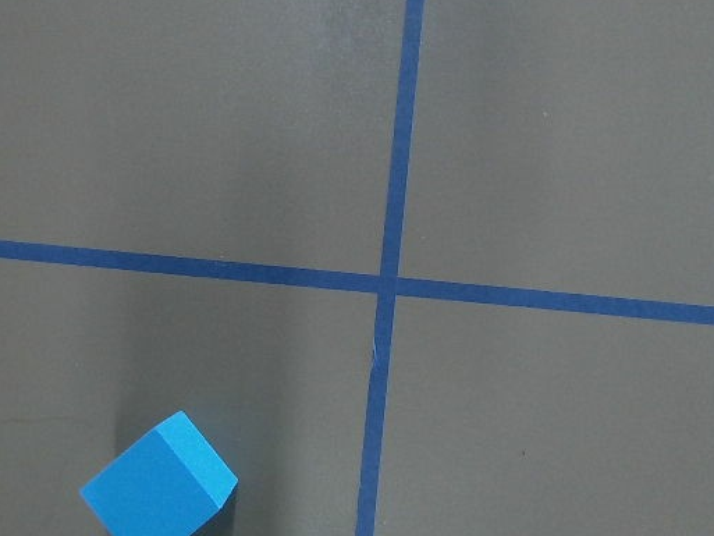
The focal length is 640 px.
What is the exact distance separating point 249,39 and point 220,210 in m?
0.099

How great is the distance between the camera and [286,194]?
360mm

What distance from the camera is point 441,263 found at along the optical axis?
14.19 inches

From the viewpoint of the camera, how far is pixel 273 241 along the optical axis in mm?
358

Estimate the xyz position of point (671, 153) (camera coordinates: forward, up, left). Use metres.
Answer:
(0.367, 0.064, -0.176)

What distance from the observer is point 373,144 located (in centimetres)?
36.2

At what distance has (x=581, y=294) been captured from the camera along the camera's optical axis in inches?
14.24

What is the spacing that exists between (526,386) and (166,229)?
0.718 ft

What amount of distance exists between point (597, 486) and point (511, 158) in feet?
0.614

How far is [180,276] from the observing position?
1.167 feet

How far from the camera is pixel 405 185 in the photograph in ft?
1.188

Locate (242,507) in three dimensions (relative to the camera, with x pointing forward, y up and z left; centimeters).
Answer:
(35.1, -13.2, 6.3)

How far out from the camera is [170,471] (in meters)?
0.296

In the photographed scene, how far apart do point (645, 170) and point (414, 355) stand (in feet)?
0.544

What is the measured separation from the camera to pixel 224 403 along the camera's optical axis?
35.3 cm

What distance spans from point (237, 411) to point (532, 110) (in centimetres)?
23.6

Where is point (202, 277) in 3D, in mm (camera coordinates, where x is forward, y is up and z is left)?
(356, -5, 86)

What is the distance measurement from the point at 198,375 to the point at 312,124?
154mm
